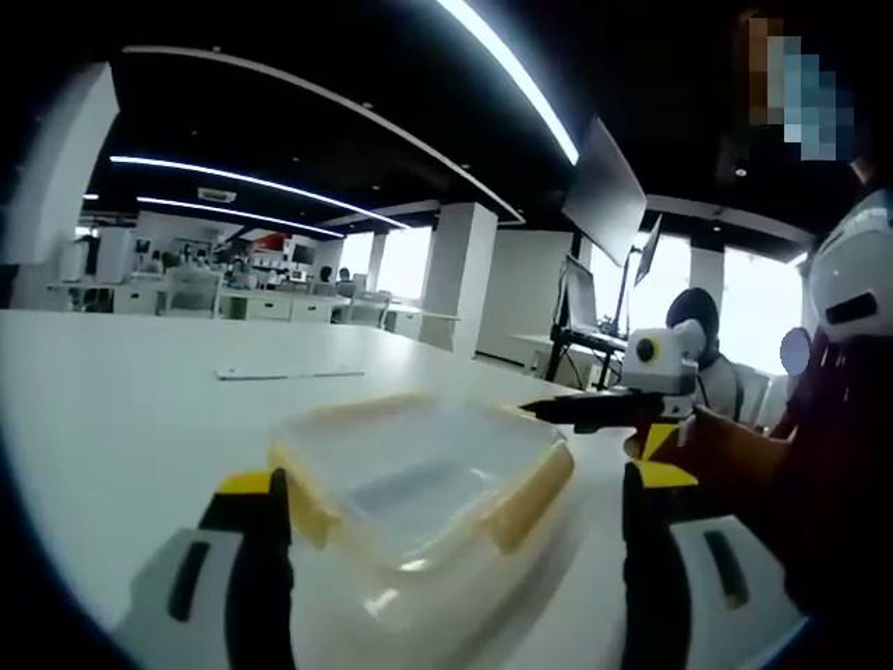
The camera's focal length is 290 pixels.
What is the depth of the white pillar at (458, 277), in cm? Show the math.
True size ≈ 103.0 cm
Edges: (428, 273), (488, 282)
Size in pixels = sqrt((488 - 428)^2 + (282 - 273)^2) = 61 px
Depth = focal length * true size / size in pixels = 290 * 103.0 / 61 = 489.7 cm
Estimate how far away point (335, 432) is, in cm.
19.7
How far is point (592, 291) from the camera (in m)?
1.08
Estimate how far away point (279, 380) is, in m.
0.43
